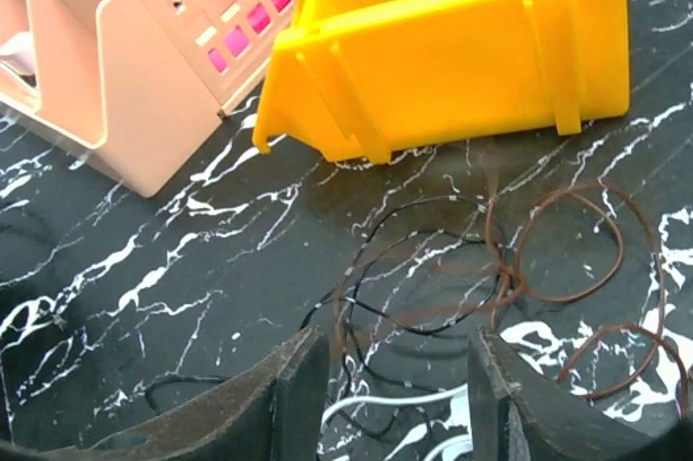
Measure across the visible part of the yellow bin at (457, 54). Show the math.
Physical size ≈ 14.0 cm
Opposite edges: (270, 56), (629, 56)
Size in pixels = 629 - 270 = 359 px
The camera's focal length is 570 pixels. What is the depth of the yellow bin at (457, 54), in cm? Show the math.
Distance from the camera = focal length × physical size / size in pixels = 570 × 14.0 / 359 = 22.2 cm
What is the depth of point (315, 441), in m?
0.137
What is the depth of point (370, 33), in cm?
21.4
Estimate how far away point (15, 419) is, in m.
0.269
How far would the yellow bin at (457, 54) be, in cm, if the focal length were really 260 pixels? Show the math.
Distance from the camera = focal length × physical size / size in pixels = 260 × 14.0 / 359 = 10.1 cm
